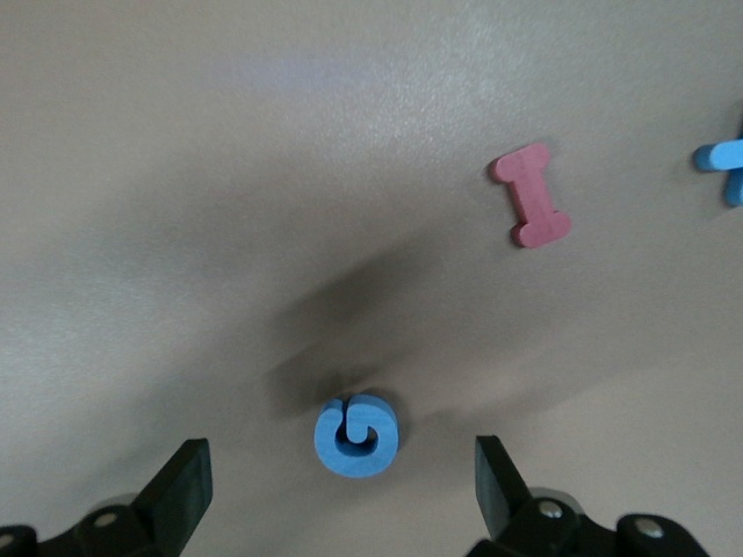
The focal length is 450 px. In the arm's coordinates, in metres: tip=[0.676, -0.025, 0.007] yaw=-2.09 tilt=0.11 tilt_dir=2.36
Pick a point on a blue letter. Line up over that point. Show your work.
Blue letter: pixel (356, 435)
Where the gripper would land: (346, 434)
Offset right in the picture ≈ 0.004 m
Offset up in the picture ≈ 0.000 m
Picture right, in the arm's axes = (cos(yaw), sin(yaw)) = (cos(-2.09), sin(-2.09)) = (-0.496, -0.868)
Picture up, in the arm's axes = (-sin(yaw), cos(yaw)) = (0.868, -0.496)
Move = offset right × picture right + offset up × picture up = 0.004 × (-0.496, -0.868) + 0.000 × (0.868, -0.496) = (-0.002, -0.003) m
Goal = tip + move = (0.676, -0.025) + (-0.002, -0.003) = (0.674, -0.028) m
Length of the move = √((-0.002)² + (-0.003)²) = 0.004 m
Lined up to begin with (within 0.02 m)? 0.004 < 0.02, so yes
